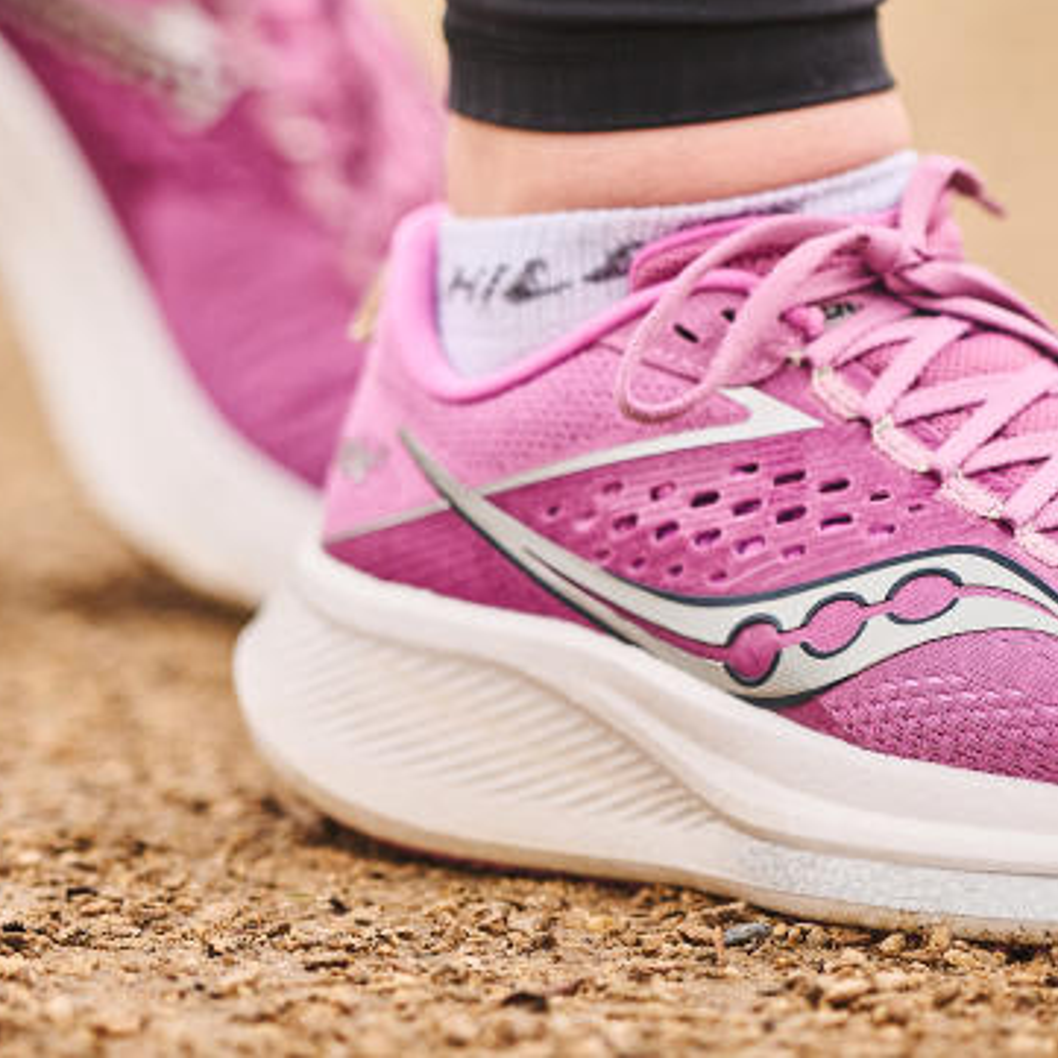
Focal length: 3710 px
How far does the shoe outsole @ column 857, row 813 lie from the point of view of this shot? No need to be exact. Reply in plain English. The shoe outsole @ column 857, row 813 sits about 68cm away.
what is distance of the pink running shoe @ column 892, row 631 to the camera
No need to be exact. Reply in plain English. 69cm.
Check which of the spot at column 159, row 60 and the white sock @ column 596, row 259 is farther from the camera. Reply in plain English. I think the spot at column 159, row 60.
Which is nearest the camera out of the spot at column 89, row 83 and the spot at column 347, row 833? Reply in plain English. It's the spot at column 347, row 833.
